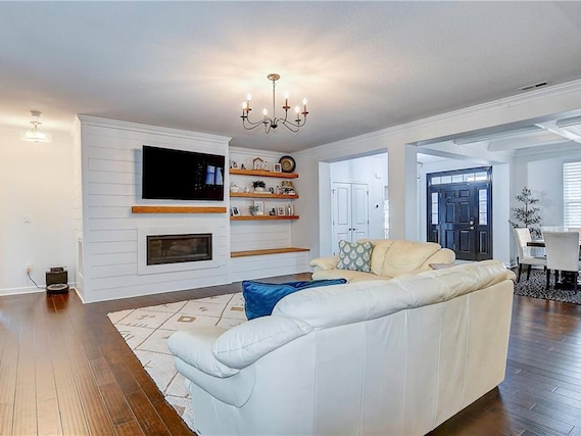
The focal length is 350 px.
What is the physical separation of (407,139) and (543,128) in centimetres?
211

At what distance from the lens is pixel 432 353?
1842 millimetres

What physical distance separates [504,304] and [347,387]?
149 centimetres

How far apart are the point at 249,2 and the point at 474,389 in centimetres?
287

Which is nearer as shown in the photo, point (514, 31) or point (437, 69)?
point (514, 31)

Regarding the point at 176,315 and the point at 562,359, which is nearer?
the point at 562,359

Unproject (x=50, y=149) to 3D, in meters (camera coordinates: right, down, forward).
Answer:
(-4.09, -1.17, 5.95)

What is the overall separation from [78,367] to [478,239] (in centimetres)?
840

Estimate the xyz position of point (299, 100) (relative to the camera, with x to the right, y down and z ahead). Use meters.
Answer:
(0.11, -1.43, 4.25)

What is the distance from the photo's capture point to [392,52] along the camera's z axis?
9.94ft

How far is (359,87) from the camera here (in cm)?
384

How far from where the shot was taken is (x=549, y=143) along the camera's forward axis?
697cm

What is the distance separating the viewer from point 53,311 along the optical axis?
179 inches

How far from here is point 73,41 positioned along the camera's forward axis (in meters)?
2.79

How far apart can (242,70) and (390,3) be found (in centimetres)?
155

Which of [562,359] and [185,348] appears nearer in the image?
[185,348]

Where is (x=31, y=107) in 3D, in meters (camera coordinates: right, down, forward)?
(-3.39, -1.44, 4.56)

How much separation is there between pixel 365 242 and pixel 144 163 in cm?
350

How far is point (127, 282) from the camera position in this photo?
533cm

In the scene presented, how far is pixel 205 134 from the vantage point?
599 centimetres

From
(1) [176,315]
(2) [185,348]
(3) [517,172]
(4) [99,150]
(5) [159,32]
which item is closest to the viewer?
(2) [185,348]

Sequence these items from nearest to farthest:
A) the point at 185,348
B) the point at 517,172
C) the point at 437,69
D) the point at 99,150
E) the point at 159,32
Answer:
the point at 185,348 → the point at 159,32 → the point at 437,69 → the point at 99,150 → the point at 517,172

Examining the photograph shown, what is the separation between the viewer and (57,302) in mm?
5022
